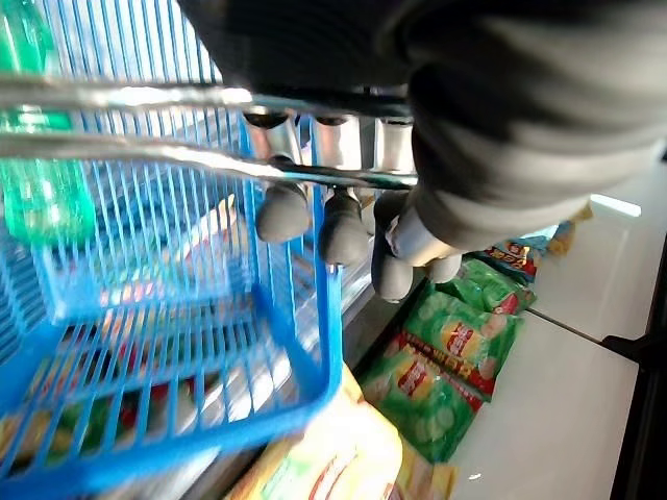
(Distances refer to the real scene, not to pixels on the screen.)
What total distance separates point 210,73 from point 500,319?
60.5 cm

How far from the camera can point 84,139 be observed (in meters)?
0.091

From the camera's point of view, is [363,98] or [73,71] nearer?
[363,98]

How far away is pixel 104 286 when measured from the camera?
13.11 inches

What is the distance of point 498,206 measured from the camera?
65 mm

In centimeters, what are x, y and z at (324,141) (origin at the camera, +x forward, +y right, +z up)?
(12.0, -0.6, 4.7)

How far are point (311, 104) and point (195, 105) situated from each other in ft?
0.100

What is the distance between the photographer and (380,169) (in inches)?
4.92

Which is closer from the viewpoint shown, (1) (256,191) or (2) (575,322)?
(1) (256,191)

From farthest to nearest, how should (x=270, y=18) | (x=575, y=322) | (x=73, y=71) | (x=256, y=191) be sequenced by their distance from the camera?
(x=575, y=322) → (x=256, y=191) → (x=73, y=71) → (x=270, y=18)

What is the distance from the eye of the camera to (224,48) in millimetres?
74

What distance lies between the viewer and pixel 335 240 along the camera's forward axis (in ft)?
0.380

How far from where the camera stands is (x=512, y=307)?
0.688m

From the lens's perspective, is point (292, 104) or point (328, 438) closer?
point (292, 104)

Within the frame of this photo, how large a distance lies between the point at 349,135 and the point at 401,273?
5.4 cm

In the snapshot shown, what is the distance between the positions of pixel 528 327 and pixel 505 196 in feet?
2.409

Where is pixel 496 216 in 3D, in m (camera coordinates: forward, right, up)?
(0.068, 0.032, 0.011)

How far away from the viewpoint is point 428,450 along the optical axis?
0.500 metres

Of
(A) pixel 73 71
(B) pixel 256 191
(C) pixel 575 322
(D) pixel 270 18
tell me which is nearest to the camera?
(D) pixel 270 18

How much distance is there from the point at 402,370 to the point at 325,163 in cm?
50.3

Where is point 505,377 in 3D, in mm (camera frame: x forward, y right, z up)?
(611, 308, -204)

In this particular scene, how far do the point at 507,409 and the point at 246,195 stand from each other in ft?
1.805

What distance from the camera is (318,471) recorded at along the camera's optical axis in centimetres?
34.3
